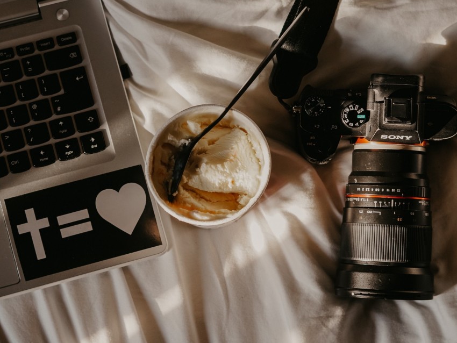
Let me check the distance from the spoon located at (192,142) to the camera mode dial located at (354,115). (in centimeters) Round it. Answer: 14
Measure how far the camera lens located at (386,224) and the surface at (170,138) are from each other. (in centimeters) Round it. Answer: 19
What's the 3D distance the ice cream cup located at (233,120) to the lens zoom ring located at (386,243)? (in centimeters) Round it. Answer: 16
distance from camera to the lens zoom ring located at (386,243)? (in centimeters) Round it. Answer: 55
What is the distance between the camera and the camera lens? (in centimeters) Round it. Answer: 55
The surface at (233,242) and the keyboard key located at (73,92): distance? (in centimeters) Round it. Answer: 19
camera to the keyboard key located at (73,92) distance pls
(in centimeters) Round it. Answer: 56
